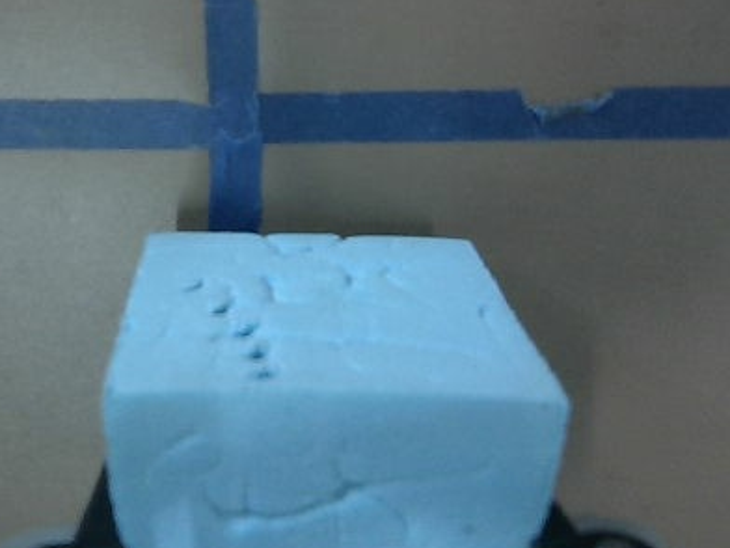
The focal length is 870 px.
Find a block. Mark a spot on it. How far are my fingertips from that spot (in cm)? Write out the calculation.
Where the fingertips would meet: at (305, 470), depth: about 16.0 cm
Block: at (339, 414), depth: about 10.9 cm
Ahead = object depth - fingertip depth = 10.9 - 16.0 = -5.1 cm
Right of the fingertips: about 0.0 cm
Down from the fingertips: about -2.6 cm
Straight-line distance = sqrt(ahead^2 + right^2 + down^2) = sqrt((-5.1)^2 + 0.0^2 + (-2.6)^2) = 5.7 cm
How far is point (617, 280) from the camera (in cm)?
16.9
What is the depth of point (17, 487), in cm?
19.2
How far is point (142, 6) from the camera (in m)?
0.165
